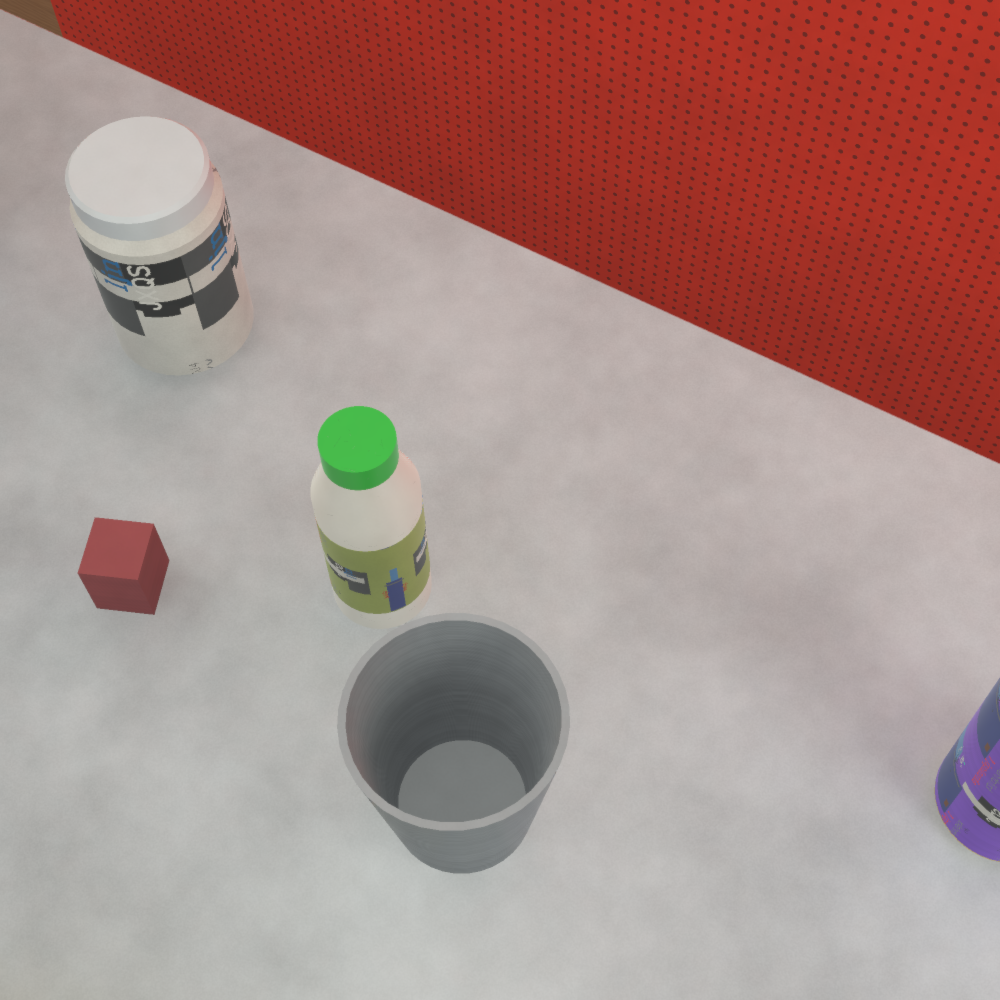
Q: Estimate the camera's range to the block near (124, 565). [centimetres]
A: Depth: 63.2 centimeters.
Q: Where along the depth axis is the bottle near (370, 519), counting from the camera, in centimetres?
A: 57.6 centimeters or so.
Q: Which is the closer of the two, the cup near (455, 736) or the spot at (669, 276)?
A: Closer: the cup near (455, 736)
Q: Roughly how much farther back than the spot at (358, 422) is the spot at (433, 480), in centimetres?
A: Roughly 12.6 centimeters farther from the camera.
